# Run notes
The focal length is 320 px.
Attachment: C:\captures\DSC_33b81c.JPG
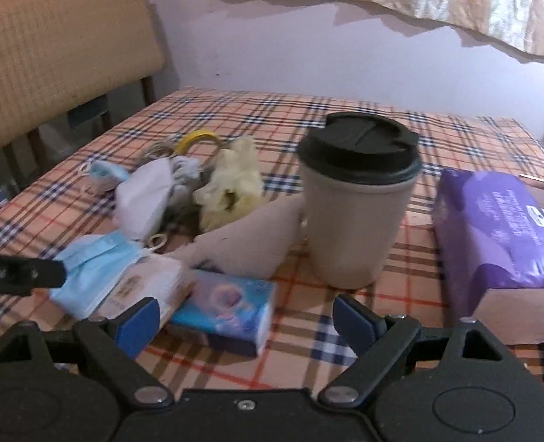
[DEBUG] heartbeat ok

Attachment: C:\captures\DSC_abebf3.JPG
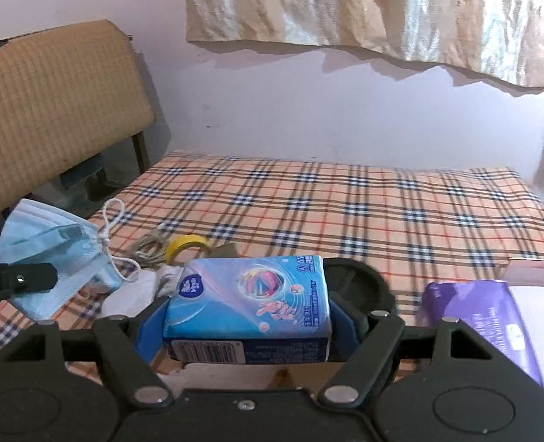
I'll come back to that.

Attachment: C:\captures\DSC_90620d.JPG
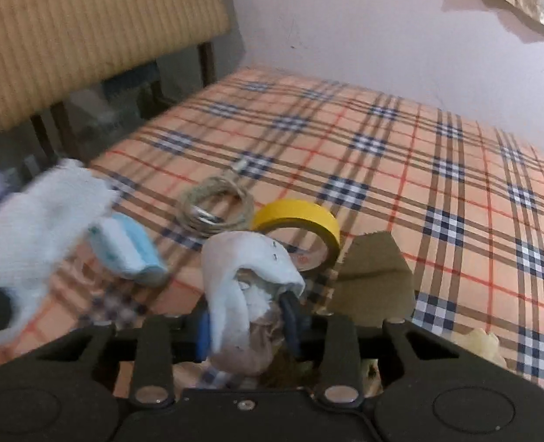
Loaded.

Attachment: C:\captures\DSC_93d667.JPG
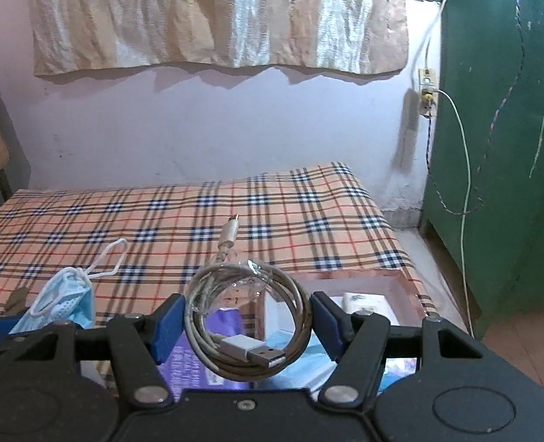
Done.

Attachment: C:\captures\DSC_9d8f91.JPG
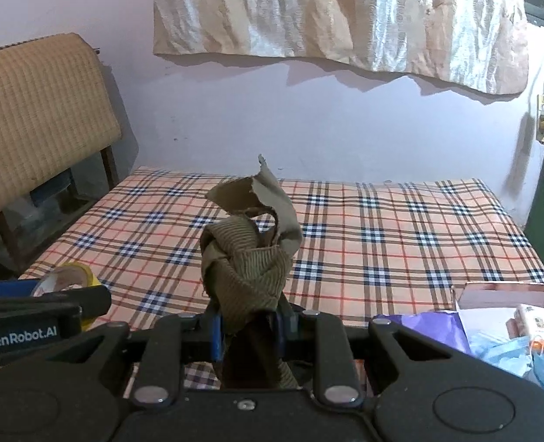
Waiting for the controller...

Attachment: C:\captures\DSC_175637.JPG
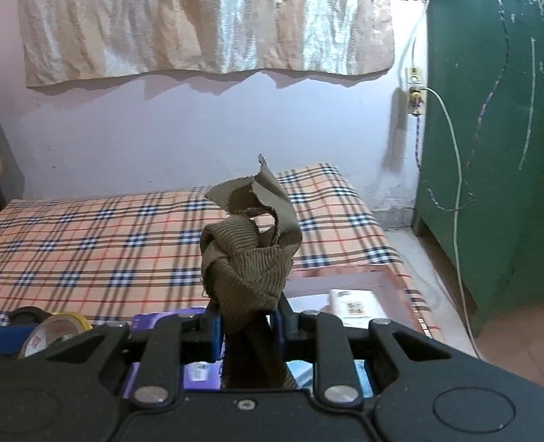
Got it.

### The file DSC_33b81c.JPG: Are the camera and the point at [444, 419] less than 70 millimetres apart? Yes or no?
Yes.

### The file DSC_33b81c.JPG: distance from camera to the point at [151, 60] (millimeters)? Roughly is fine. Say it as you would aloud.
Nine hundred eighty-two millimetres.

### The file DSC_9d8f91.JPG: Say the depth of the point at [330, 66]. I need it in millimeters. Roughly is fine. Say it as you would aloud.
Nine hundred forty-four millimetres.

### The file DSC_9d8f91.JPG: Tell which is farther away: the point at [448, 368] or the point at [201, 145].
The point at [201, 145].

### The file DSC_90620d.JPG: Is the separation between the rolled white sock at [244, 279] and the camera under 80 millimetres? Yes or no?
No.

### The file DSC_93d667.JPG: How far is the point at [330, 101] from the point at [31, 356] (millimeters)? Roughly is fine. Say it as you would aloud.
One thousand eighty-five millimetres.

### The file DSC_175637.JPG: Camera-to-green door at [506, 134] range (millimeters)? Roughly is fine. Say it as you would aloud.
Six hundred fifteen millimetres.

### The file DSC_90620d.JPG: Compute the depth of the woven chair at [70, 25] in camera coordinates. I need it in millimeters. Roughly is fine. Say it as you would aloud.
Five hundred three millimetres.

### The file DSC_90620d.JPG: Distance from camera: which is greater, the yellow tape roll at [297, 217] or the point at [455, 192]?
The point at [455, 192].

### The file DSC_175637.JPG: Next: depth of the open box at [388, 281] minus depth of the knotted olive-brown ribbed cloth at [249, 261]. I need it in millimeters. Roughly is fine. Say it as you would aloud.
Two hundred seventy-nine millimetres.

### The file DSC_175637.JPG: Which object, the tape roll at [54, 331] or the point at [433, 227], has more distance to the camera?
The point at [433, 227].

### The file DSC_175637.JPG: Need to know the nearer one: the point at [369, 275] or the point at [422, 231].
The point at [369, 275].

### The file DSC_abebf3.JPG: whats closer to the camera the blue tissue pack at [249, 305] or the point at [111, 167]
The blue tissue pack at [249, 305].

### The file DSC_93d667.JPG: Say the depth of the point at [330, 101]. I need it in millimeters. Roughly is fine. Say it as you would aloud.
One thousand twenty-two millimetres.

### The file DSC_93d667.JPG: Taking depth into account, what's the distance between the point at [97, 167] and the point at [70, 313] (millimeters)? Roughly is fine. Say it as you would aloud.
One thousand one hundred twenty-nine millimetres.

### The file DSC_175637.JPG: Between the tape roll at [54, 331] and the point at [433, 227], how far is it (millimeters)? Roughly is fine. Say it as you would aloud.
One thousand one hundred fifty-nine millimetres.

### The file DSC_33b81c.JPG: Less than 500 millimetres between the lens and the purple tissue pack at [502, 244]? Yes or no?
Yes.

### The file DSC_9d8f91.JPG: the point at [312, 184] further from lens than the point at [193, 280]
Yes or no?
Yes.

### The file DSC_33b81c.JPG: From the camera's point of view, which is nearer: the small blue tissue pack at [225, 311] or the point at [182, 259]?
The small blue tissue pack at [225, 311].

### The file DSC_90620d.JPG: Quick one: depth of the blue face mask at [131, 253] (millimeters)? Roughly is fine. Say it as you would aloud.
Two hundred one millimetres.

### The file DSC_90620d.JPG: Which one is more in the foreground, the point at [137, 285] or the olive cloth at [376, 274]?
The olive cloth at [376, 274].

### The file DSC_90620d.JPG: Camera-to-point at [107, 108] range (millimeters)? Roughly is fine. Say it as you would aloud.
One thousand two hundred sixty-one millimetres.

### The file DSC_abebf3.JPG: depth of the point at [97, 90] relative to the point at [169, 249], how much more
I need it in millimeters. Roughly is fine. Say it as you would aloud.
Four hundred seventy millimetres.

